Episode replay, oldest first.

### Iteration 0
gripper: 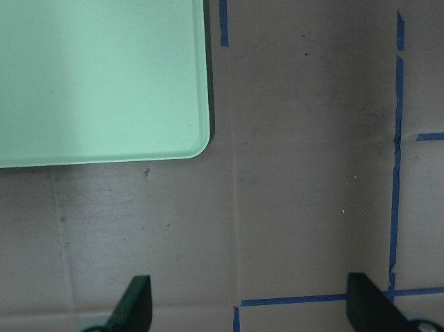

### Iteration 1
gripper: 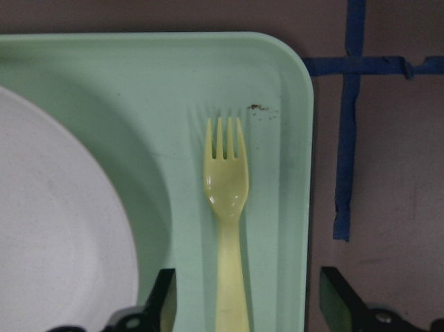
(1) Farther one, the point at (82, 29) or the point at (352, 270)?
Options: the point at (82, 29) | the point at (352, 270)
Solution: the point at (352, 270)
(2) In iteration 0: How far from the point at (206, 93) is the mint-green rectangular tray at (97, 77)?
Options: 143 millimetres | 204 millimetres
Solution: 143 millimetres
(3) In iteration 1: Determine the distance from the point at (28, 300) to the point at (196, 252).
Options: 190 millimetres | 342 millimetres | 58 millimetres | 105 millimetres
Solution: 105 millimetres
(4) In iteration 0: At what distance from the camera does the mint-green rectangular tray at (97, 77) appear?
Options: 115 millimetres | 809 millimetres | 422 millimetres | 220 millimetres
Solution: 422 millimetres
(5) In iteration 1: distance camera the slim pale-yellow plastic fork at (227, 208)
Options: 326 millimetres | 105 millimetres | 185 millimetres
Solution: 185 millimetres
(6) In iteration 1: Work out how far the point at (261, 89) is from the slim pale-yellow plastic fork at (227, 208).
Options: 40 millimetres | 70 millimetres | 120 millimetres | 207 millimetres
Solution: 70 millimetres
